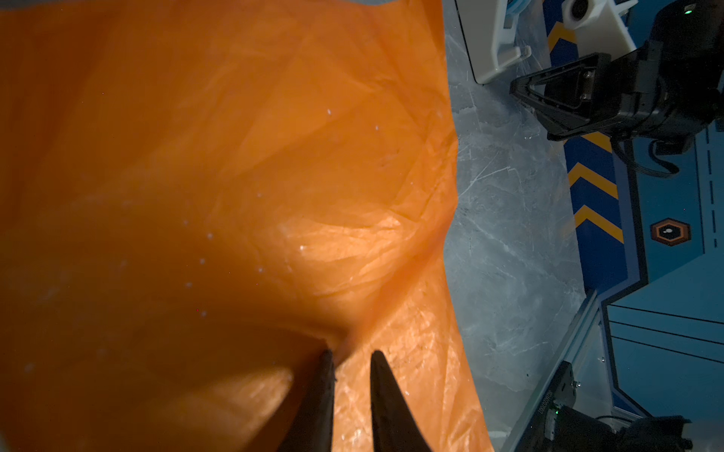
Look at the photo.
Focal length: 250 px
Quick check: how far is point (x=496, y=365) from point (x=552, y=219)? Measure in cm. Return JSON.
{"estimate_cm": 26}
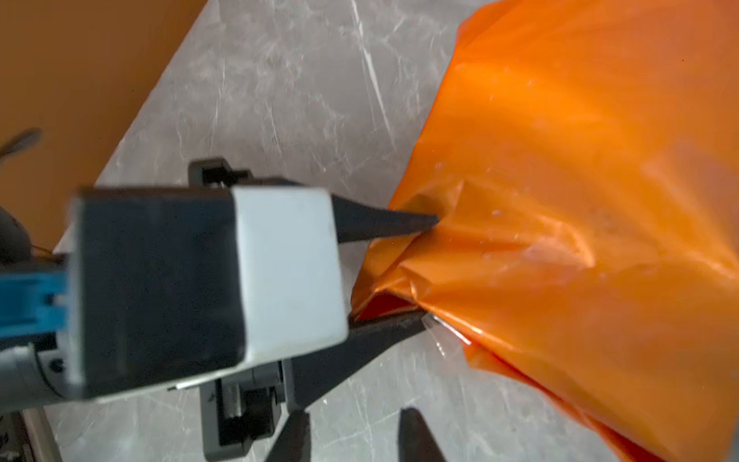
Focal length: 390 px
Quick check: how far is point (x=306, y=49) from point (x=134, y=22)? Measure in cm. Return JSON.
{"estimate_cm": 37}
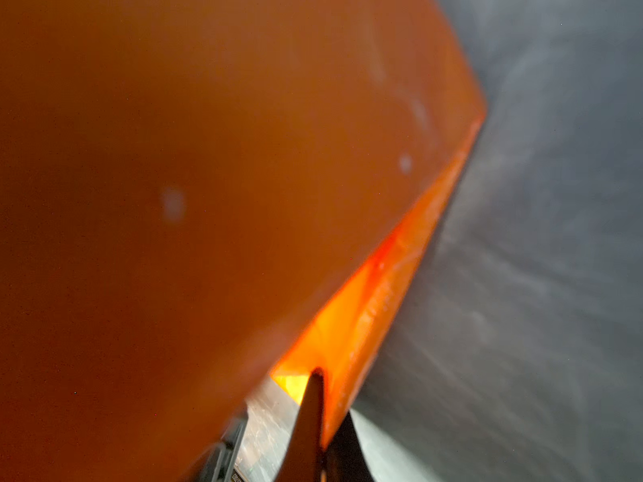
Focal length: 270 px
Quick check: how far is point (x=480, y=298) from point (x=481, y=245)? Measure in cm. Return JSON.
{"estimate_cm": 1}
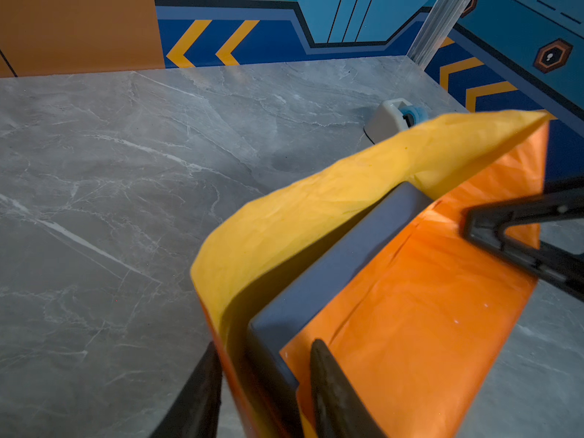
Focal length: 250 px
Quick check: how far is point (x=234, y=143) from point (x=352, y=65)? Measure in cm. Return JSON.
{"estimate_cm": 34}
